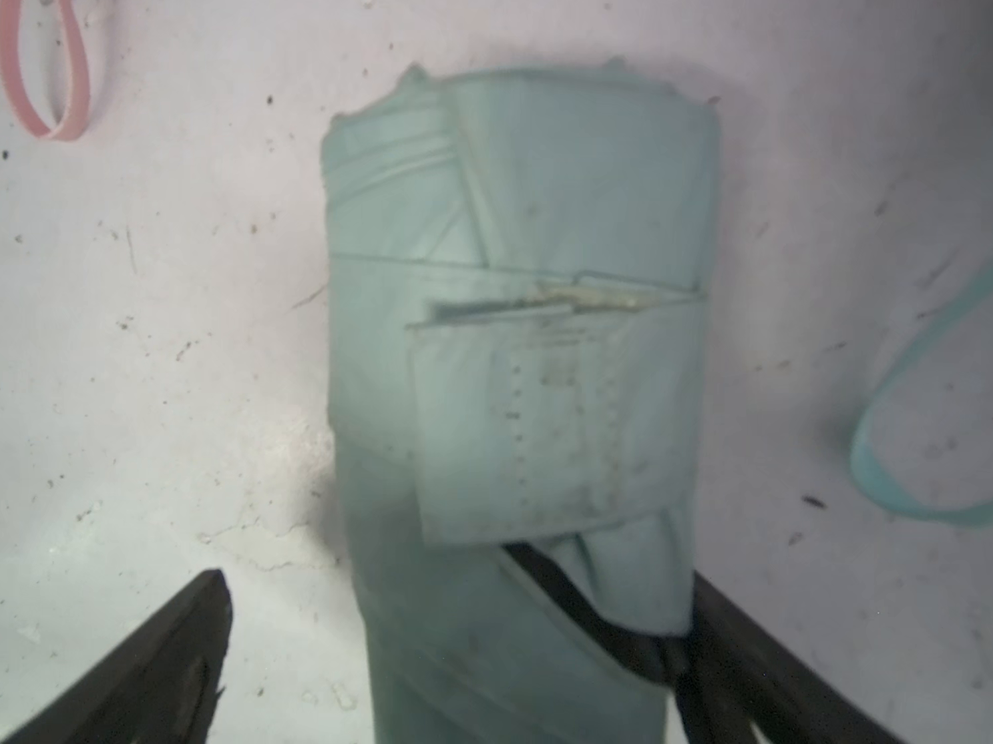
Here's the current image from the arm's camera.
Starting from the current fingertip position, how should the arm move in the gripper frame to reach the mint strap @ <889, 499>? In millimeters, please.
92 millimeters right, 19 millimeters up, 7 millimeters forward
